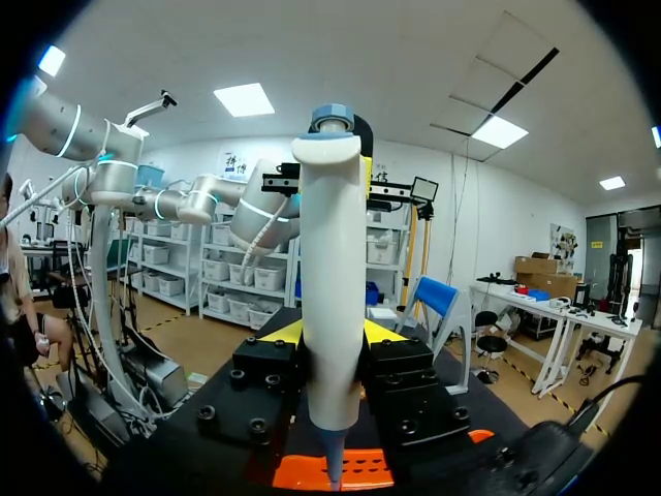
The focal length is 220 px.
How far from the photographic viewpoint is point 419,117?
2070 millimetres

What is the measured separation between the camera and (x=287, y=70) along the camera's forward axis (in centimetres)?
153.0

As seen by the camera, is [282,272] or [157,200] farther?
[282,272]

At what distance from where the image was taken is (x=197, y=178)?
0.683m

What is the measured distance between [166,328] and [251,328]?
1.052m

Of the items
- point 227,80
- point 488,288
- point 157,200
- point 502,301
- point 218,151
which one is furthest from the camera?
point 218,151

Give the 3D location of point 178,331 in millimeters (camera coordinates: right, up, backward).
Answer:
(-1705, -981, -1769)

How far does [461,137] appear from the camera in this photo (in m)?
2.261

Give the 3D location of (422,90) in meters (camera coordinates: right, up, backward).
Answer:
(0.842, 1.439, -1.592)

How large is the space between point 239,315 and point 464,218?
3.199 meters

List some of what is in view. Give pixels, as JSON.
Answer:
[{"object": "white pipette", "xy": [333, 279]}, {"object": "orange tray", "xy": [298, 473]}]

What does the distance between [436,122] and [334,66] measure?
136.0 centimetres

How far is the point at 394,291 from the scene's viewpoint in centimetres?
259.6

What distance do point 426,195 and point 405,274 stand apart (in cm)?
80.9

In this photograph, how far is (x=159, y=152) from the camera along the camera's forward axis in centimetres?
295.6

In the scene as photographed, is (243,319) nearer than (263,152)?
Yes

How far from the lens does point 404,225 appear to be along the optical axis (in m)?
2.220

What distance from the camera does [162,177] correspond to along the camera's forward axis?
2.910 meters
